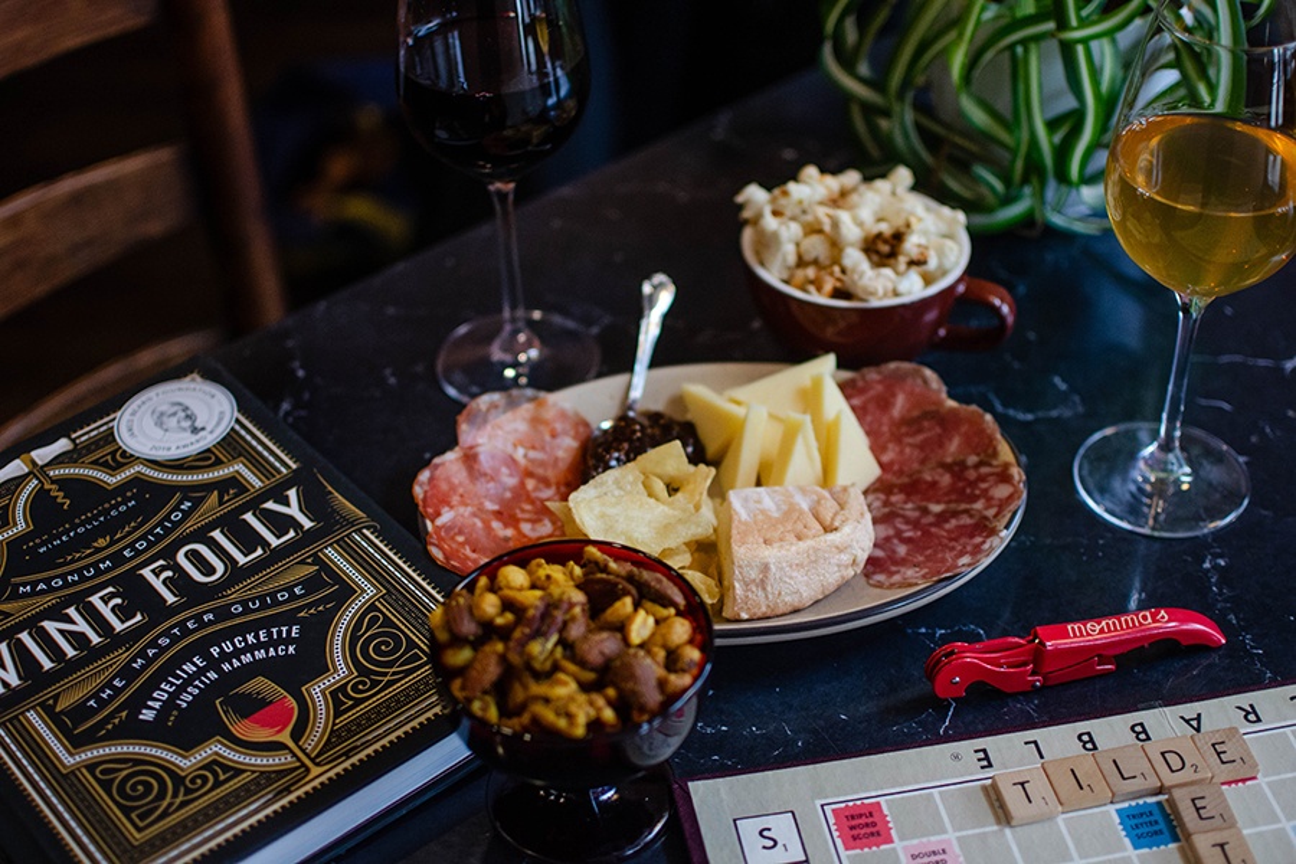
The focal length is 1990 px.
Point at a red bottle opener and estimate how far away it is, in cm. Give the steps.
Pixel: (1063, 650)
Edges: (928, 676), (1213, 621)
Size in pixels = sqrt((1213 - 928)^2 + (676 - 621)^2) = 290 px
Physical size: about 12.3 cm
Distance from the camera = focal length * physical size / size in pixels = 1990 * 12.3 / 290 = 84.4 cm
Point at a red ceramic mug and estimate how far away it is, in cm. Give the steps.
Pixel: (880, 316)
Edges: (756, 307), (1015, 318)
Size in pixels = sqrt((1015 - 756)^2 + (318 - 307)^2) = 259 px
Physical size: about 12.8 cm
Distance from the camera = focal length * physical size / size in pixels = 1990 * 12.8 / 259 = 98.3 cm
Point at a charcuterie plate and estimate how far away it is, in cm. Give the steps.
Pixel: (824, 609)
Edges: (612, 376), (897, 614)
Size in pixels = sqrt((897 - 612)^2 + (614 - 376)^2) = 371 px
Physical size: about 15.8 cm
Distance from the camera = focal length * physical size / size in pixels = 1990 * 15.8 / 371 = 84.7 cm
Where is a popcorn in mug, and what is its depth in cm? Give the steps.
Pixel: (853, 235)
Edges: (740, 218), (959, 246)
Size in pixels = sqrt((959 - 740)^2 + (246 - 218)^2) = 221 px
Physical size: about 10.9 cm
Distance from the camera = focal length * physical size / size in pixels = 1990 * 10.9 / 221 = 98.1 cm
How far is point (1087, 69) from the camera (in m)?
1.014
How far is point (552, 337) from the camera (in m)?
1.063
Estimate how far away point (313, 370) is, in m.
1.042
